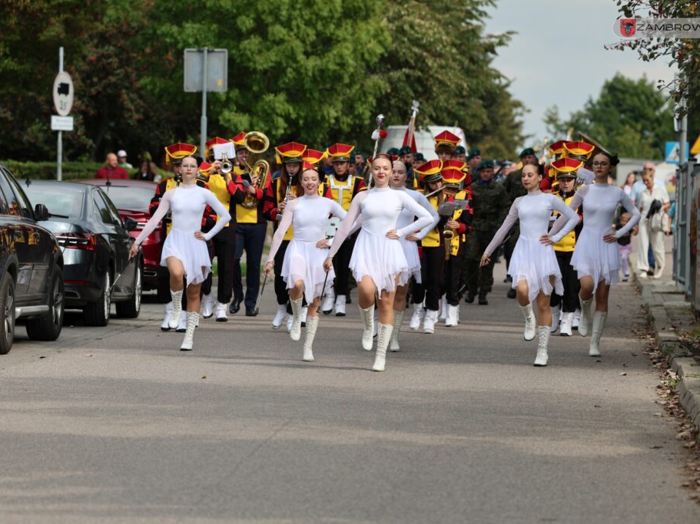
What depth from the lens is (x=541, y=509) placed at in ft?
23.3

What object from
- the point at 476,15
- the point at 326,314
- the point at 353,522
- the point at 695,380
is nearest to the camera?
the point at 353,522

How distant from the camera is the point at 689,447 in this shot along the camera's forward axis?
9.03 m

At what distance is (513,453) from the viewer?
8.63 metres

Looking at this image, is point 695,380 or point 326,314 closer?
point 695,380

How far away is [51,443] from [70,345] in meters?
6.15

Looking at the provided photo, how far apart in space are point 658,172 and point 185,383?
190 ft

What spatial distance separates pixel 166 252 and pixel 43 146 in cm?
4580

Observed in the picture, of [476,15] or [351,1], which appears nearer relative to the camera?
[351,1]

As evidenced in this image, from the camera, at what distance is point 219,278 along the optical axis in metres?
18.0

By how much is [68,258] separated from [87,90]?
41.6 m

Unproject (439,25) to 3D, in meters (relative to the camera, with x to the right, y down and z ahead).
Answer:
(3.18, -8.44, 54.94)

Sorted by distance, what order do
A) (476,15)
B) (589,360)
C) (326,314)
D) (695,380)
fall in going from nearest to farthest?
(695,380) < (589,360) < (326,314) < (476,15)

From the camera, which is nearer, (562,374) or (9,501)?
(9,501)

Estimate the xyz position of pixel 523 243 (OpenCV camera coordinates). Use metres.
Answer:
(1.58, -0.17, 14.01)

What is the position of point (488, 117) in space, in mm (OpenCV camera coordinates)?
(6977, -7287, 77700)

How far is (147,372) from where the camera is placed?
12357 mm

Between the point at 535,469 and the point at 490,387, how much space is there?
3.64m

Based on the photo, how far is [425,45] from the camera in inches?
2111

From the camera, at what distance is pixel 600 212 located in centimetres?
1492

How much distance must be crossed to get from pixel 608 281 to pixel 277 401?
5065 millimetres

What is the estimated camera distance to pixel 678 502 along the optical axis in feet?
24.3

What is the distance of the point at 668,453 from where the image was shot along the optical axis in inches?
348
